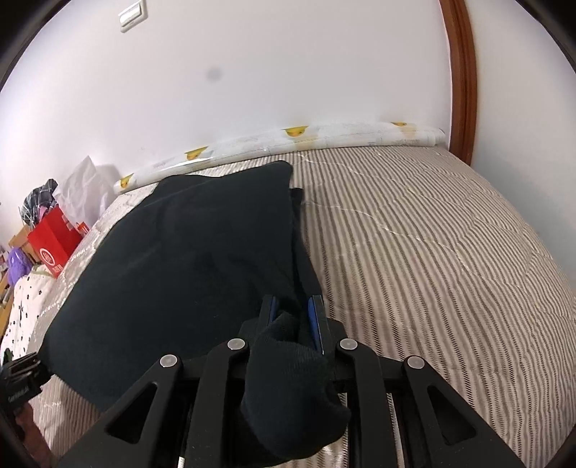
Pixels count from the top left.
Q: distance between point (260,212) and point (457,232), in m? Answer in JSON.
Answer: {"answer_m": 0.241}
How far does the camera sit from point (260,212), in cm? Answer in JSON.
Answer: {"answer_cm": 20.3}
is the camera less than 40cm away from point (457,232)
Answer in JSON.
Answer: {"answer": true}
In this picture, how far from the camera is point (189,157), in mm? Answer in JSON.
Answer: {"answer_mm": 449}
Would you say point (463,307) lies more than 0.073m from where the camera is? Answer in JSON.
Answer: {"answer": true}
